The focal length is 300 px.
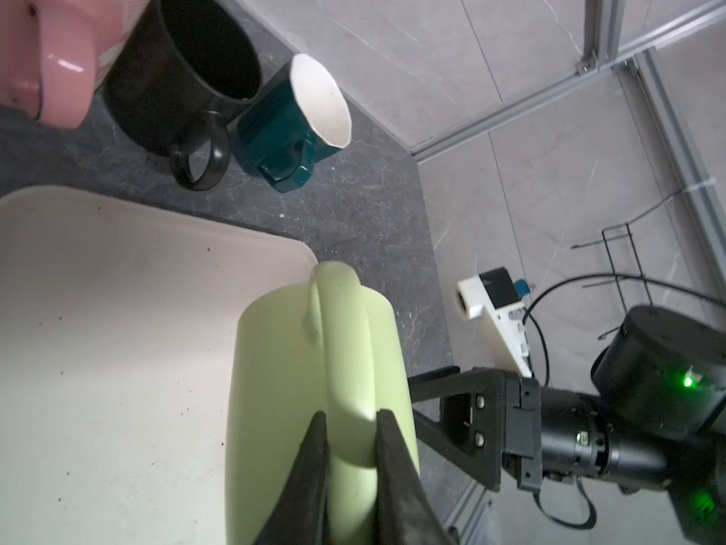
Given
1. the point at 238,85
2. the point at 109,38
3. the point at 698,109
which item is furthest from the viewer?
the point at 698,109

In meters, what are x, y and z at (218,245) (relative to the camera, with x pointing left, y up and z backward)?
(0.137, 0.025, -0.282)

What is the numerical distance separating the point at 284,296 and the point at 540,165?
2.452 feet

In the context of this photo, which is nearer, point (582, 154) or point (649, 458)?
point (649, 458)

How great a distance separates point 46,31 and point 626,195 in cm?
81.2

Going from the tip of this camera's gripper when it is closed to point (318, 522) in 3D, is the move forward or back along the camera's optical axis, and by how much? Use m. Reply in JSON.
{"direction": "back", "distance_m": 0.037}

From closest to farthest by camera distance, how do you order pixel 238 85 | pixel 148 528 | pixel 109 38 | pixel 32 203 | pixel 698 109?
pixel 109 38
pixel 32 203
pixel 148 528
pixel 238 85
pixel 698 109

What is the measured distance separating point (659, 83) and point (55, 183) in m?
0.89

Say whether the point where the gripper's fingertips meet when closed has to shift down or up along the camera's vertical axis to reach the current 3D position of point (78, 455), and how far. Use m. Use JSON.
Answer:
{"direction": "down", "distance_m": 0.055}

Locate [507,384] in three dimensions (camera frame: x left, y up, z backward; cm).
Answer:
(-9.4, -6.8, -20.6)

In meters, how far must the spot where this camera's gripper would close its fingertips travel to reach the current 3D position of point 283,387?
0.03

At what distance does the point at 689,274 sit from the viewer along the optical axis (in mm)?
554

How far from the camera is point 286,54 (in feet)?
1.43

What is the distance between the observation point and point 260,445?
0.11 m

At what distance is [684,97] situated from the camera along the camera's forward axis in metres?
0.56

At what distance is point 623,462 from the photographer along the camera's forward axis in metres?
0.22

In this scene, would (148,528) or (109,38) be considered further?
(148,528)

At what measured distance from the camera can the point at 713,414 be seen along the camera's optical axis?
0.20 m

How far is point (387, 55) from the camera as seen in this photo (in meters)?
0.53

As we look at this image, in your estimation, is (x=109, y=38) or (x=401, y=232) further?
(x=401, y=232)

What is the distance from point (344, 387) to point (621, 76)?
85.3 centimetres

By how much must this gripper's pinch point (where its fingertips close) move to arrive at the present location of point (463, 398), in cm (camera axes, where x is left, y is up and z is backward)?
(-7.7, -4.0, -13.4)

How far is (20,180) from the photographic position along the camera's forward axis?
183 mm

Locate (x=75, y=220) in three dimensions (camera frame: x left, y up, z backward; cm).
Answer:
(19.6, 3.3, -19.9)

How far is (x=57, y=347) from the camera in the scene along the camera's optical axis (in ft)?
0.60

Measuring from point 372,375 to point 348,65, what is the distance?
590 mm
